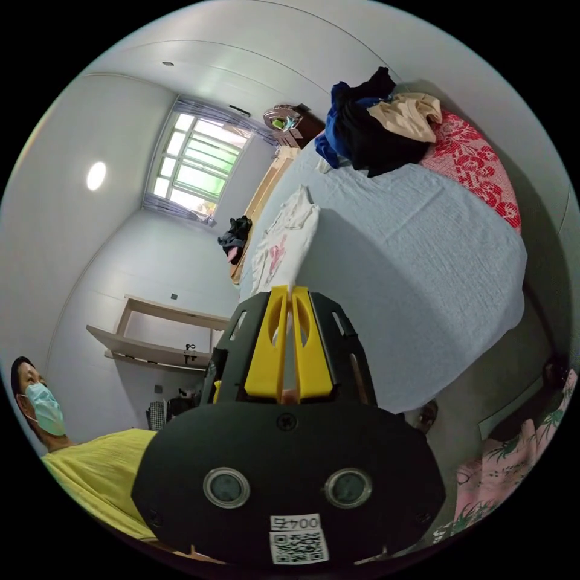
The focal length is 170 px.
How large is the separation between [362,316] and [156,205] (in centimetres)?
520.3

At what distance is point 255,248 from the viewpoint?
1.10m

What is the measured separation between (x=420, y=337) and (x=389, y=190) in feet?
1.19

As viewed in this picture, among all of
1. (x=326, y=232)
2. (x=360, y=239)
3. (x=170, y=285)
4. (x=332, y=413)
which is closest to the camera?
(x=332, y=413)

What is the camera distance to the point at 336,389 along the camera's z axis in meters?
0.06

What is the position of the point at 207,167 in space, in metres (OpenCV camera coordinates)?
(-2.012, -3.044, 3.059)

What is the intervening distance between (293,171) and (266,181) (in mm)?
2418

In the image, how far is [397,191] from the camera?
32.5 cm

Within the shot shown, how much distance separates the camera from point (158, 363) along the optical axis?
71.53 inches

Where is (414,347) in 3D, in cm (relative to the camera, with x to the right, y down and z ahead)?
(21.9, 9.4, 24.5)

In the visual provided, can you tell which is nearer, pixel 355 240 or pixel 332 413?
pixel 332 413

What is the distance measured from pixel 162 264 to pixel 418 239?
12.527 feet

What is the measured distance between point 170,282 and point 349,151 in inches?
133.45

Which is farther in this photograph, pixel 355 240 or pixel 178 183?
pixel 178 183

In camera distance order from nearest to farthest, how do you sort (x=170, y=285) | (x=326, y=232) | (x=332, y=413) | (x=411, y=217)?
(x=332, y=413)
(x=411, y=217)
(x=326, y=232)
(x=170, y=285)

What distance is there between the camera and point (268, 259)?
861 mm

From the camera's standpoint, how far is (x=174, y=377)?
186.9 centimetres

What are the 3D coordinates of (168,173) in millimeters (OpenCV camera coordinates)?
(-3058, -3001, 2873)

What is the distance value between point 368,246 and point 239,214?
4416 millimetres

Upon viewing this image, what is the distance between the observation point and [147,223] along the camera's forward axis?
2.96 m

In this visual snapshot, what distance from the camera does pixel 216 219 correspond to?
156.75 inches

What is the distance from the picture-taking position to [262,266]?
0.91 metres

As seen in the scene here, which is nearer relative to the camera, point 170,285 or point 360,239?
point 360,239
